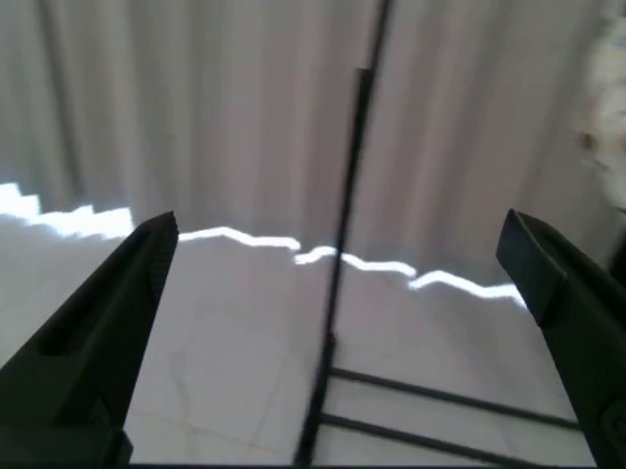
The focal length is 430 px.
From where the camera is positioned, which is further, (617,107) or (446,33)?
(446,33)

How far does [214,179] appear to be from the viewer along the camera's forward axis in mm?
1430

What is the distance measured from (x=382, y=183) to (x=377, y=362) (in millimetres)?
546

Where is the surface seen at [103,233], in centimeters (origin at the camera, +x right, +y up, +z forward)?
(-69.8, 0.1, 139.6)

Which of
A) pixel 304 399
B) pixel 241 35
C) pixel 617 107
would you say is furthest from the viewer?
pixel 241 35

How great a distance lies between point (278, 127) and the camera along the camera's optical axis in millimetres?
1304

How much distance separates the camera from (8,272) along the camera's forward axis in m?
1.208

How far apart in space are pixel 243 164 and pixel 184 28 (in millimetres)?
431

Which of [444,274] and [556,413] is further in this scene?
[444,274]

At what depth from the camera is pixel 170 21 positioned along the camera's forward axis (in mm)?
1161

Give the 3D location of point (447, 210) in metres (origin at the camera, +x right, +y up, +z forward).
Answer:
(0.423, 0.075, 1.332)

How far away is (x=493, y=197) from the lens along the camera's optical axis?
128.7cm

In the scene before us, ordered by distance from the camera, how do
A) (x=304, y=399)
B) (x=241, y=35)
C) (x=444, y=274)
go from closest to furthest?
(x=304, y=399), (x=241, y=35), (x=444, y=274)

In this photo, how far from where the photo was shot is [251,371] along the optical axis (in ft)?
3.436

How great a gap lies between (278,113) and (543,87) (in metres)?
0.729

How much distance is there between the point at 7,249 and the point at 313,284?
0.960m

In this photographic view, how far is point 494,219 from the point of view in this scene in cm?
131.5

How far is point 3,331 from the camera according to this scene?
1044 mm

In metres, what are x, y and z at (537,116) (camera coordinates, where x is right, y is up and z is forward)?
(0.611, 0.320, 1.154)

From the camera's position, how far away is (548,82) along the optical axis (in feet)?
3.628

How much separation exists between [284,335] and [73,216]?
0.875m

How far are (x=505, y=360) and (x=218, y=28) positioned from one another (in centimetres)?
121.9
